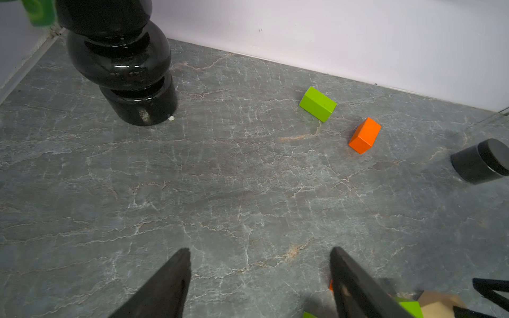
Measured at the fingertips, my distance to the orange brick seen at (361,142) is 30.2 cm.
